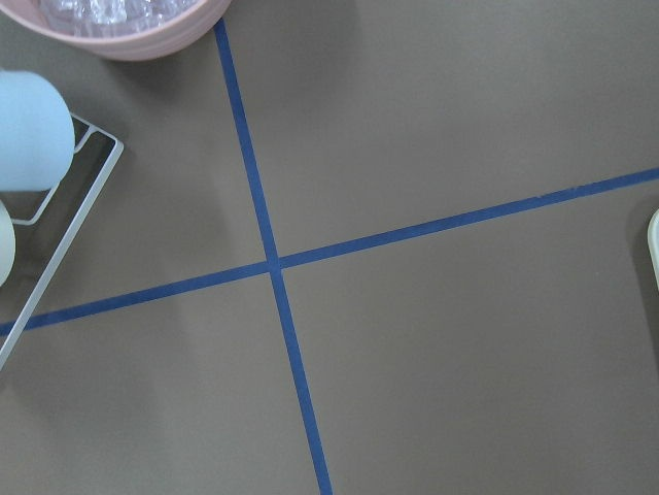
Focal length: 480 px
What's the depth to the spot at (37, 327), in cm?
38.9cm
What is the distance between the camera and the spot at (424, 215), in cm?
40.8cm
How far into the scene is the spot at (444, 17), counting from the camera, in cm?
41.6cm
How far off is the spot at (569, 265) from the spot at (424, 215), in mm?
133mm
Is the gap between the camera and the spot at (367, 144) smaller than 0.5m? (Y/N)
Y
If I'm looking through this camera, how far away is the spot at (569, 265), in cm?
41.2cm
